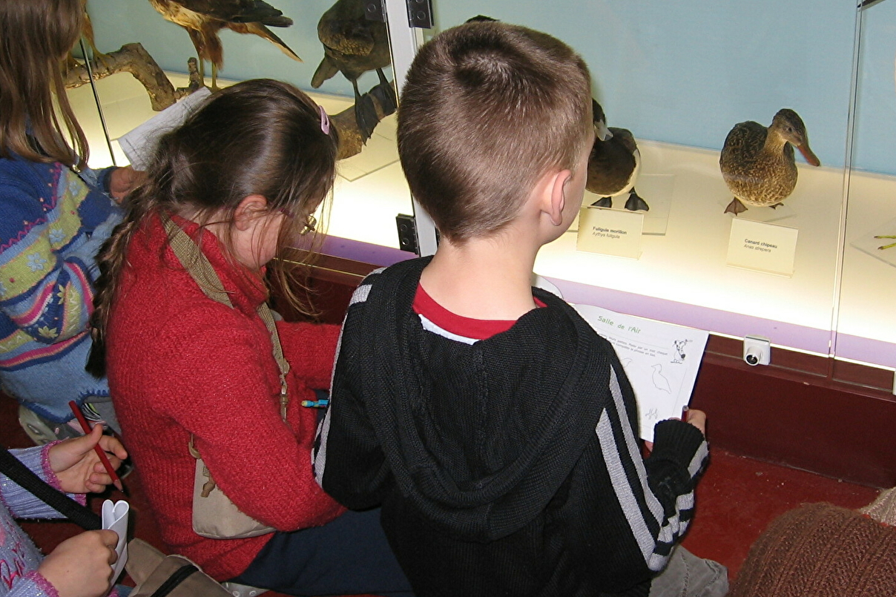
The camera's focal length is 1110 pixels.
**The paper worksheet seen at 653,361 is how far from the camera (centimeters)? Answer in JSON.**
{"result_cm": 151.9}

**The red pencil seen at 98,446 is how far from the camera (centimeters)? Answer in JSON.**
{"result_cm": 142.8}

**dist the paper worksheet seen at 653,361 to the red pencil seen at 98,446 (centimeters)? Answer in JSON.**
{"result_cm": 73.9}

